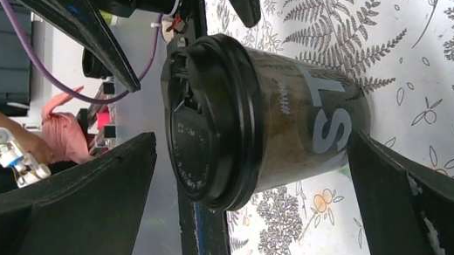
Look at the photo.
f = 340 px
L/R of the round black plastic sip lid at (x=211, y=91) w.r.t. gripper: left
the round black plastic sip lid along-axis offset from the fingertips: 0.5 in
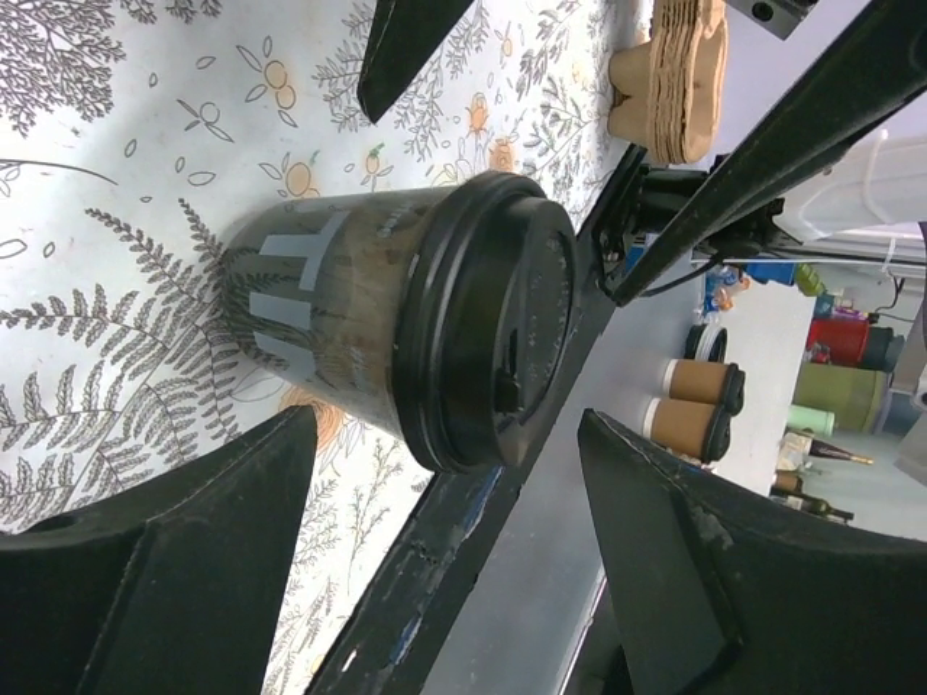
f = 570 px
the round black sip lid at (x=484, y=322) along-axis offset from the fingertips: 0.4 in
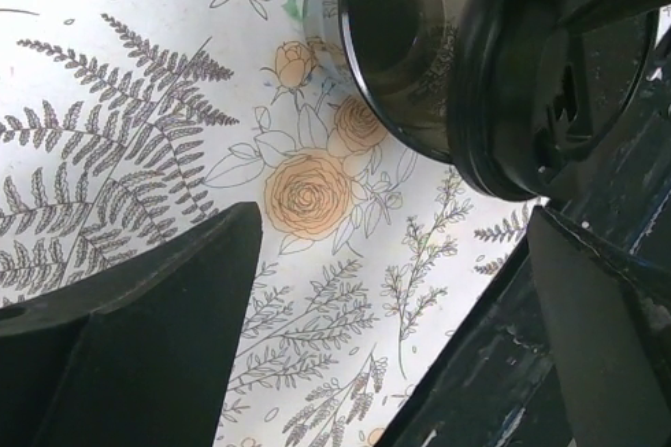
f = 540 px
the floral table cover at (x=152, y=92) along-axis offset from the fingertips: 2.6 in
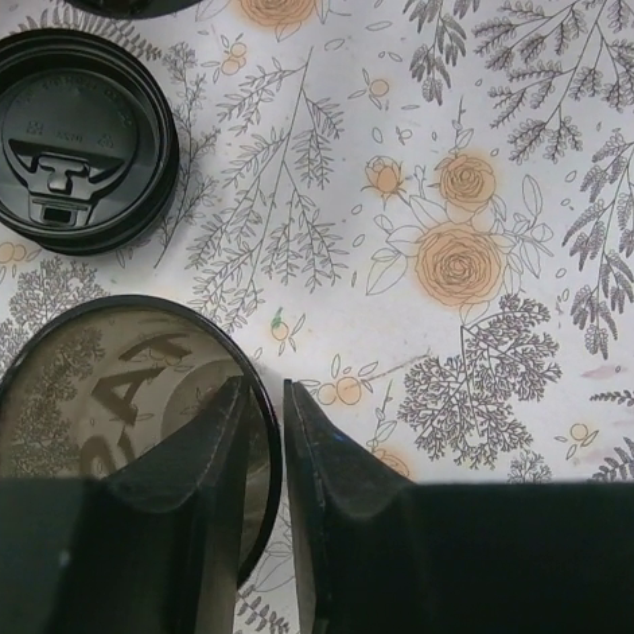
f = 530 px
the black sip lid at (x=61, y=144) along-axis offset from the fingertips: 5.0 in
